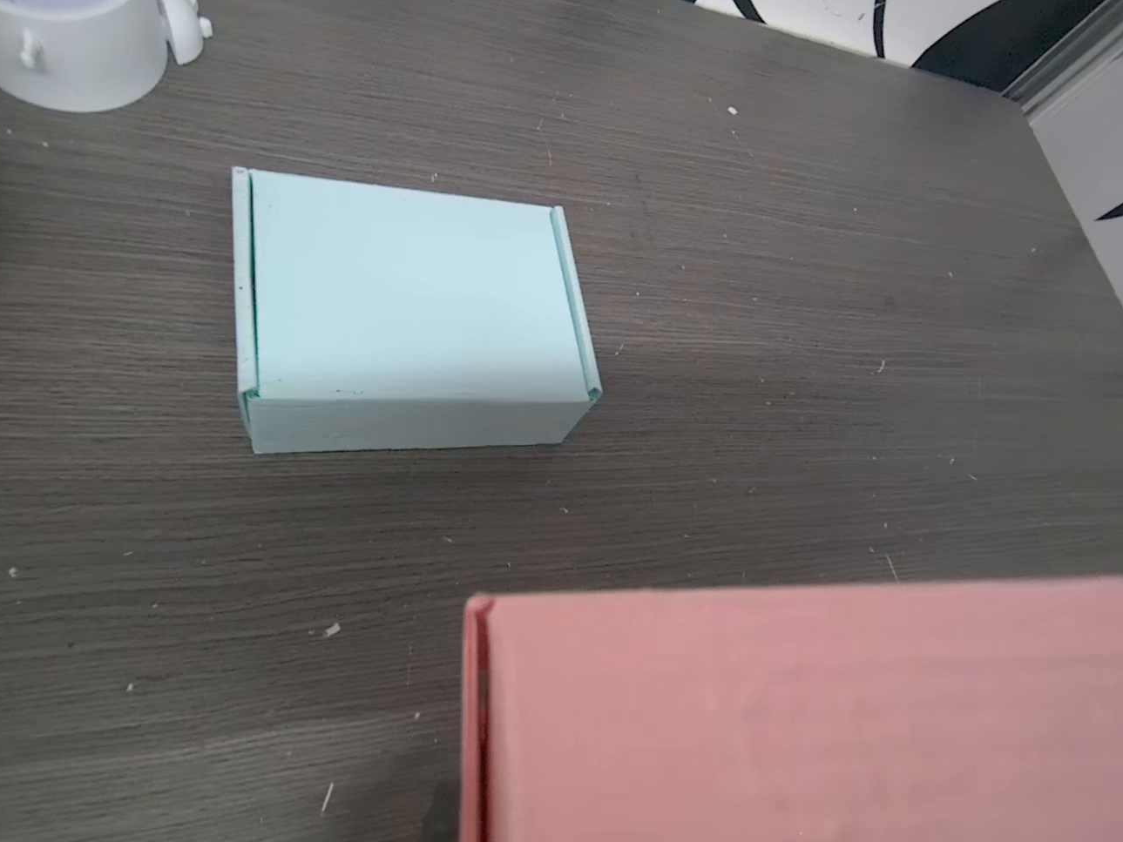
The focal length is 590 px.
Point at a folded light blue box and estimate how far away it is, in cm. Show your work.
Position in the image: (403, 301)
Opposite edges: (234, 311), (582, 300)
Size in the image = √((582 − 234)² + (311 − 300)²) = 348 px
Physical size ≈ 15.4 cm
Distance from the camera = focal length × physical size ÷ size in the image = 590 × 15.4 ÷ 348 = 26.1 cm
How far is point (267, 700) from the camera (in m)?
0.224
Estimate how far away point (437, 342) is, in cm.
24.9
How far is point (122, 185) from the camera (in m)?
0.275
